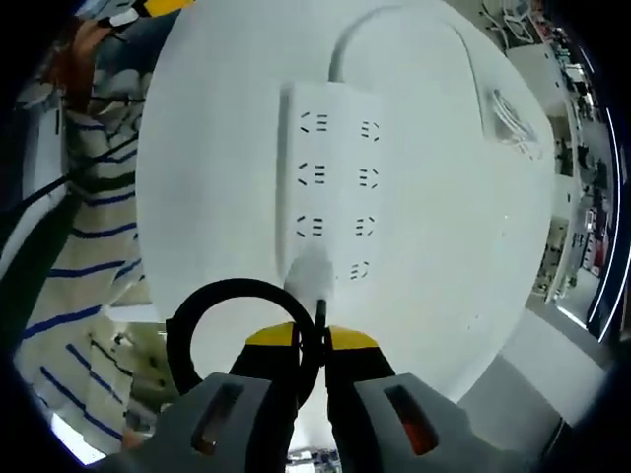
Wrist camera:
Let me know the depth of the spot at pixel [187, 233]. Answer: 17.9 cm from the camera.
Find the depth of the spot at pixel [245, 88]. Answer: Roughly 15.3 cm from the viewpoint.
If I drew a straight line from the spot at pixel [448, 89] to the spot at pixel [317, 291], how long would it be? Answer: Roughly 32.2 cm in a straight line.
